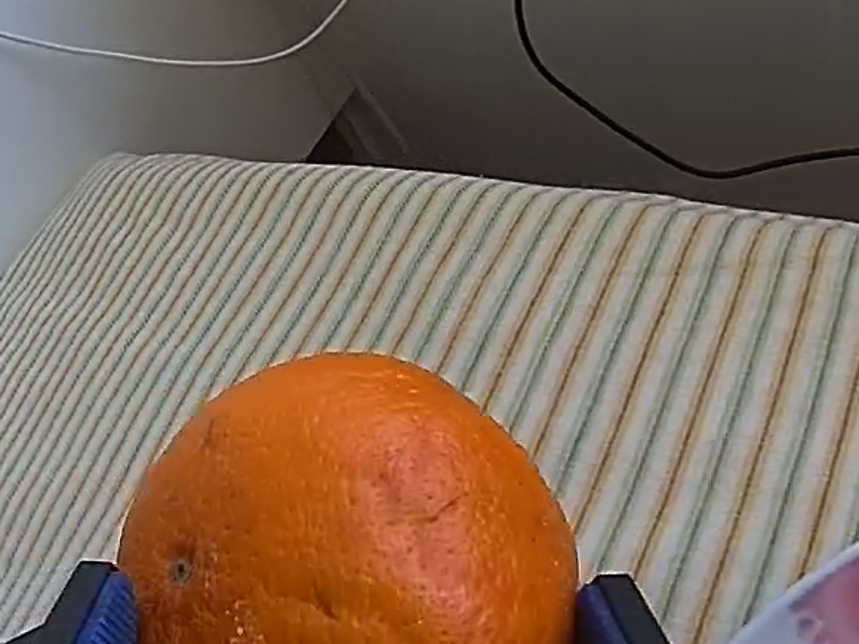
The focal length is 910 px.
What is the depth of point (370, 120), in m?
0.586
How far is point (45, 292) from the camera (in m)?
0.390
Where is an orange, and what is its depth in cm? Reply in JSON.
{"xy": [350, 560], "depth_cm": 9.6}
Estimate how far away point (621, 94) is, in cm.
45.5
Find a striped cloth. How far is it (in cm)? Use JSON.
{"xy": [727, 393], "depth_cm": 21.0}
